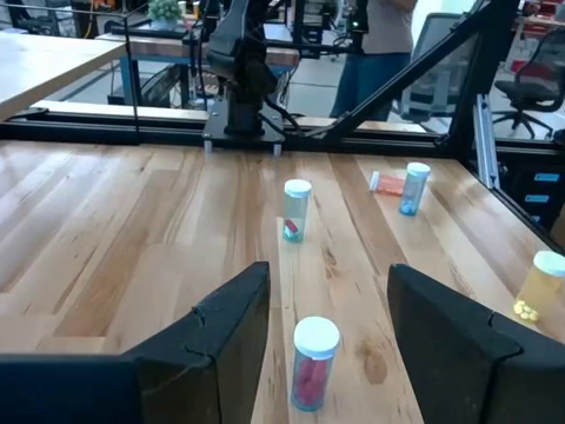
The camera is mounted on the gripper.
Query: The red bottle at pixel (314, 363) — depth (millimetres)? Leave out the unit.
Result: 217
Query: Looking at this photo, what's the depth of the spot at pixel (223, 21) (millimetres)? Leave out the unit.
Result: 527
Query: Which is the closer of the two, the teal-and-red bottle at pixel (297, 210) or the spot at pixel (112, 295)?
Result: spot at pixel (112, 295)
Query: For this image, determine the depth of the spot at pixel (485, 403). [millimetres] Leave out the unit.
Result: 60
Query: What's the straight distance from the teal-and-red bottle at pixel (297, 210) over to the red bottle at pixel (314, 363) (millimetres)? Leave out the unit.
Result: 190
Query: What distance is there between the spot at pixel (22, 177) and the spot at pixel (280, 359) (millimetres)? Leave out the unit.
Result: 408
Query: Along the viewing direction, how far away is the spot at pixel (280, 359) (millimetres)? Leave out the unit.
Result: 277
